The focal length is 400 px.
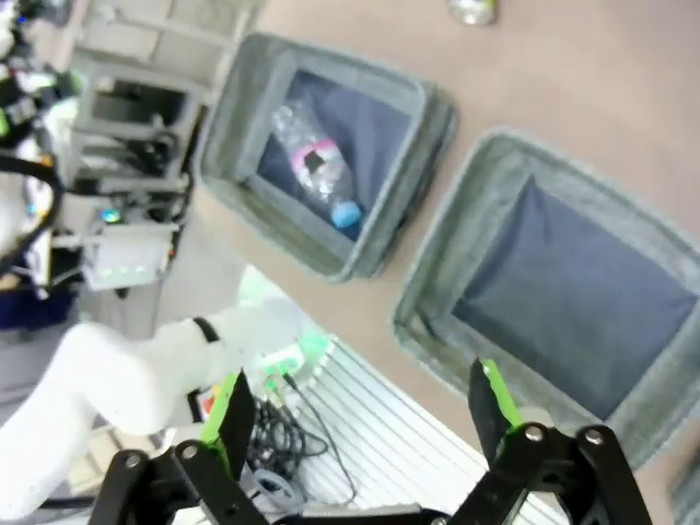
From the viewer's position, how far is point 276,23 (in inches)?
20.44

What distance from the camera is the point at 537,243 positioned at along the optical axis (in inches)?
13.92

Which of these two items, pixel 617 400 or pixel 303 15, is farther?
pixel 303 15

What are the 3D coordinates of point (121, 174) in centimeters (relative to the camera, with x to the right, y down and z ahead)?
(-117.4, -51.6, 182.1)

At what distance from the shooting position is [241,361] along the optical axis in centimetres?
63.6

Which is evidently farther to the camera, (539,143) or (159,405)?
(159,405)

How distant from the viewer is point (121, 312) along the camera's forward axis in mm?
2943

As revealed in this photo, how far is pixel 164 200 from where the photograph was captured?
7.210 ft

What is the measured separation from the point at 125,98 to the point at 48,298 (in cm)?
145.8

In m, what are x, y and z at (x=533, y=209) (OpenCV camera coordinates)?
(0.177, -0.061, 0.351)

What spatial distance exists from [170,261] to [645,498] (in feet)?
8.483

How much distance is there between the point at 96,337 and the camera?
0.480 m

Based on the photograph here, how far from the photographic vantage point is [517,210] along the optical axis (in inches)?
14.15

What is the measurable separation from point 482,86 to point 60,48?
1.821 metres

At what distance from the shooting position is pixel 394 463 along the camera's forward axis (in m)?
0.646

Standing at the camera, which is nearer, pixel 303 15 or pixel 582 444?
pixel 582 444

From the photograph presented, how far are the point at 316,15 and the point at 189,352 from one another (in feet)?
1.684

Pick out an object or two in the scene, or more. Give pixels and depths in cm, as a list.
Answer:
- bottle (317, 164): 43.7 cm
